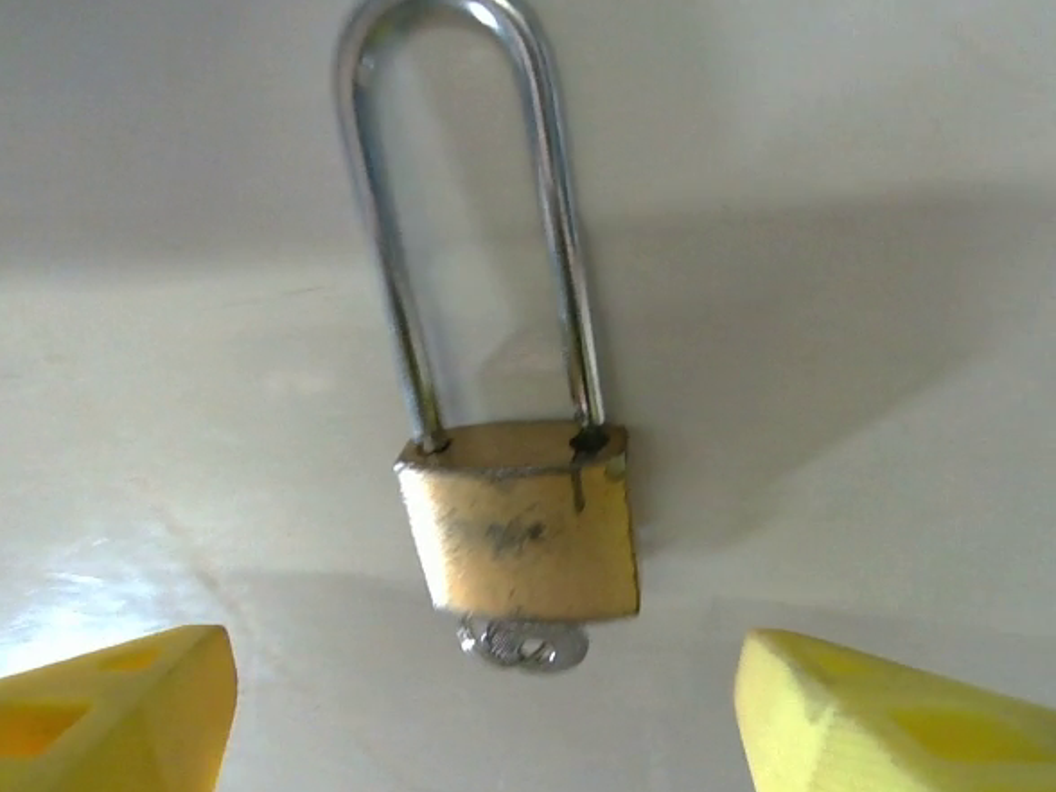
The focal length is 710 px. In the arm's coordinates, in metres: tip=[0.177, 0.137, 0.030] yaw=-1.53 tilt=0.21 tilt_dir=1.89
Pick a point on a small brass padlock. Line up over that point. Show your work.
Small brass padlock: at (514, 503)
Where the gripper would land: (497, 623)
Gap right in the picture ≈ 0.002 m
Gap up in the picture ≈ 0.021 m
Picture right, in the arm's axes = (cos(yaw), sin(yaw)) = (cos(-1.53), sin(-1.53)) = (0.041, -0.999)
Picture up, in the arm's axes = (-sin(yaw), cos(yaw)) = (0.999, 0.041)
Move = gap right × picture right + gap up × picture up = 0.002 × (0.041, -0.999) + 0.021 × (0.999, 0.041) = (0.021, -0.001) m
Target = tip + move = (0.177, 0.137) + (0.021, -0.001) = (0.198, 0.136) m
Length of the move = √(0.021² + (-0.001)²) = 0.021 m
Already lined up (within 0.02 m)? 0.021 ≥ 0.02, so no
